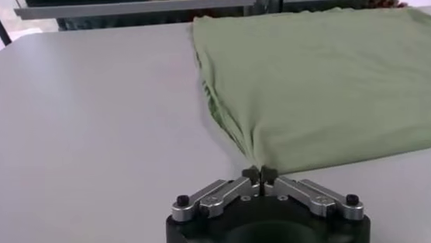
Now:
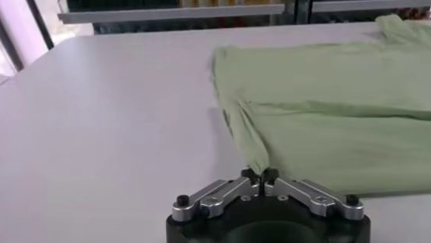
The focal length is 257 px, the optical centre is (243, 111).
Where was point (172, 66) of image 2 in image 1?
[136, 62]
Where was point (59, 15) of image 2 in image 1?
[16, 10]
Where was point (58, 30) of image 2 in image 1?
[21, 26]
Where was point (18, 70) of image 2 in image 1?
out of view
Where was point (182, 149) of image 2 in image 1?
[143, 147]
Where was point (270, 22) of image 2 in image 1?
[244, 13]
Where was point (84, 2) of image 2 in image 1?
out of view
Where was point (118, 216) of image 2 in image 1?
[74, 220]
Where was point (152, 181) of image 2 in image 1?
[111, 181]
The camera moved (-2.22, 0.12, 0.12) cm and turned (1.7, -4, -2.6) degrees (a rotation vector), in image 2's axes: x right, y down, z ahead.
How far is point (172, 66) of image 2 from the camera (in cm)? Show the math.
In image 1: (136, 62)
Lens distortion: small
Without the rotation = (136, 62) rotated by (-1.7, 4, 2.6) degrees = (159, 67)
Parallax in x = 159 - 172 = -13 px
Pixels from centre = 159 - 243 = -84 px
Depth = (focal length · move right - pixels from centre · move ahead) / parallax = (257 · (-2.22) - (-84) · 0.12) / (-13) = (-570.54 - (-10.08)) / (-13) = -560.46 / (-13) = 43.1 cm
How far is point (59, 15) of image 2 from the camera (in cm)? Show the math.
In image 1: (16, 10)
Lens distortion: small
Without the rotation = (16, 10) rotated by (-1.7, 4, 2.6) degrees = (53, 15)
Parallax in x = 53 - 59 = -6 px, too small to triangulate
Depth by eye ≈ 96.6 cm
